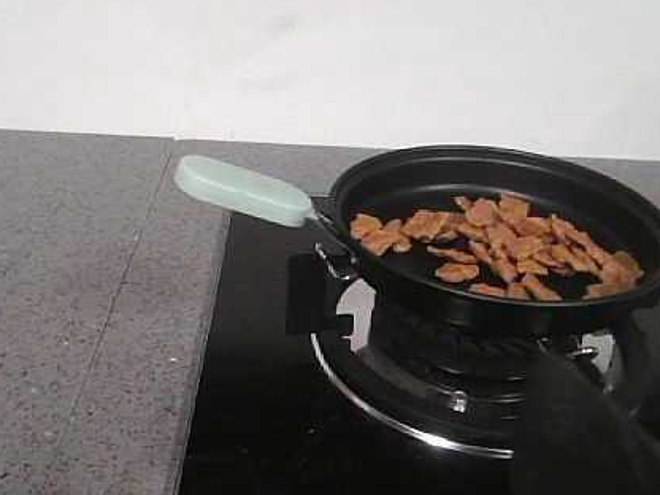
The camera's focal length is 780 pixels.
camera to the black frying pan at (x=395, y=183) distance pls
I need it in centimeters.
45 centimeters.
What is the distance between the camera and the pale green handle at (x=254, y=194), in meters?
0.35 meters.
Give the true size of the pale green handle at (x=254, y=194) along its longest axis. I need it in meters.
0.07 meters.
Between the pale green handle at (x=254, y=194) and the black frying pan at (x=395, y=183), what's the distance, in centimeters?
13 centimeters.
